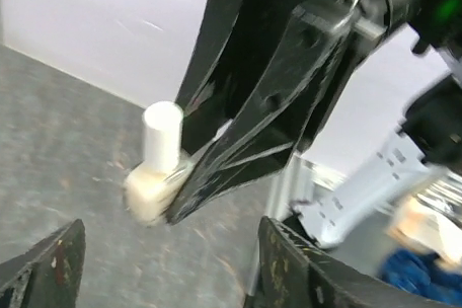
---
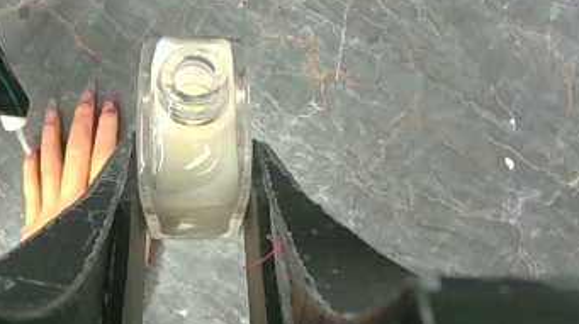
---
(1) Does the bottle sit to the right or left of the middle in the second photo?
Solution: Left
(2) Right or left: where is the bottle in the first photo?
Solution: Left
